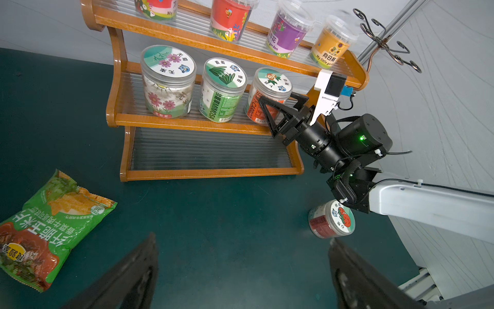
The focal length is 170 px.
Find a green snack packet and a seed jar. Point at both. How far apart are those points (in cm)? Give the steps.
Green snack packet: pixel (40, 234), depth ≈ 27.2 cm
Seed jar: pixel (168, 69), depth ≈ 26.8 cm
Gap in the image plane ≈ 31.7 cm
Depth gap = 27.2 - 26.8 = 0.4 cm
Distance = √(gap in the image plane² + depth gap²) = √(31.7² + 0.4²) = 31.7 cm
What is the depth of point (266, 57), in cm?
29.0
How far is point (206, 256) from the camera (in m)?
0.375
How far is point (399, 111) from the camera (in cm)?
63.6
